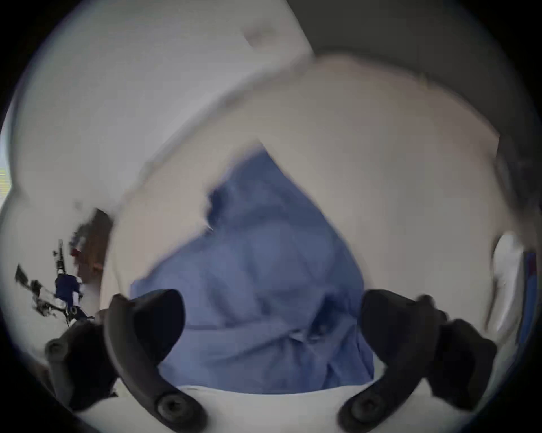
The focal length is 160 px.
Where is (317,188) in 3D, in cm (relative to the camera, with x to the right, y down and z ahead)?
(7.2, -4.5, 24.0)

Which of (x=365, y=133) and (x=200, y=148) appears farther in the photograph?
(x=200, y=148)

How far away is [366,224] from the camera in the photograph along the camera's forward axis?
7.33 inches

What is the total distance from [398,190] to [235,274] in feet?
0.91

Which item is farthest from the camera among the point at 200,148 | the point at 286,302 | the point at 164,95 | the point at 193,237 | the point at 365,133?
the point at 164,95

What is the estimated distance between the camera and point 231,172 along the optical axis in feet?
1.17

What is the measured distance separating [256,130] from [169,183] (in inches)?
15.76

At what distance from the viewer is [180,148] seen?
687 mm

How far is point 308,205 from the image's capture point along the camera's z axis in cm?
23.4

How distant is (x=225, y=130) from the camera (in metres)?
0.49

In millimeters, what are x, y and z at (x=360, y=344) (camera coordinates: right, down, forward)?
(103, 146, 126)

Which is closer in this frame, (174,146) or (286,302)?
(286,302)

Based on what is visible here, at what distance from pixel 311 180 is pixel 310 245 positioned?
0.10m

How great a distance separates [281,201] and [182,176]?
1.409 feet

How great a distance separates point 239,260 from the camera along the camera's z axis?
0.25 meters

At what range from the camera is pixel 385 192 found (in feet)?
0.61

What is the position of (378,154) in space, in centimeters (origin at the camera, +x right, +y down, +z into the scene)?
(17.4, -10.1, 21.1)

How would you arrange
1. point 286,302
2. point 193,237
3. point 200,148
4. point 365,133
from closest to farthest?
point 286,302 < point 365,133 < point 193,237 < point 200,148

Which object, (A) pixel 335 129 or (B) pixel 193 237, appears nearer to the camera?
(A) pixel 335 129

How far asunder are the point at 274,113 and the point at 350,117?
8.61 inches

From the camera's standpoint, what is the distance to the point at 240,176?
0.33 meters

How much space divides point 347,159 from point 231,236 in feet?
0.78

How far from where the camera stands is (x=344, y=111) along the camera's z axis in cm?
28.0
